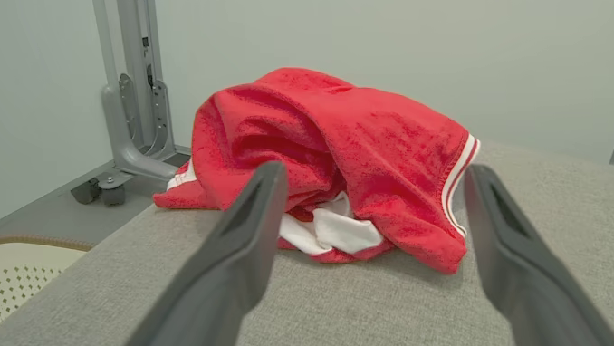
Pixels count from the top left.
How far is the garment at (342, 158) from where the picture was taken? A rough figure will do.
Estimated at 28 cm.
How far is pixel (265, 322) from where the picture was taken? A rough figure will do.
Estimated at 28 cm.
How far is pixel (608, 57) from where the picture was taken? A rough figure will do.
Estimated at 68 cm.
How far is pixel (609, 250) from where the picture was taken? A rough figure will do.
Estimated at 32 cm.
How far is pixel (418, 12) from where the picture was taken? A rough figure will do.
Estimated at 77 cm.
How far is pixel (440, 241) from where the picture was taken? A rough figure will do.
Estimated at 29 cm.
